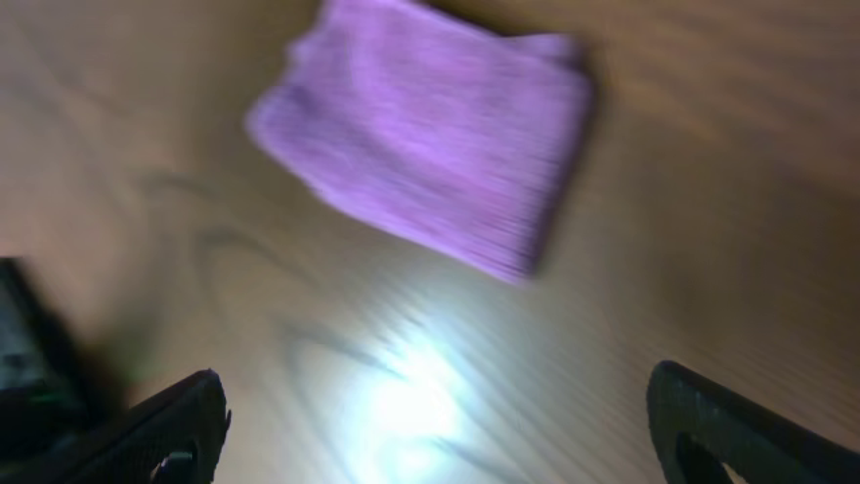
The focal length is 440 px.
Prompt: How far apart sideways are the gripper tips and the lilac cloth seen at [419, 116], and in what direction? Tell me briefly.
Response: 0.4 cm left, approximately.

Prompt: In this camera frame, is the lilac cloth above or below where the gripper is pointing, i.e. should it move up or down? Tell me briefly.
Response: Shift up.

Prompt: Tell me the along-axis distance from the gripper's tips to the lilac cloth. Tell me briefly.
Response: 14.7 cm along the approach axis.

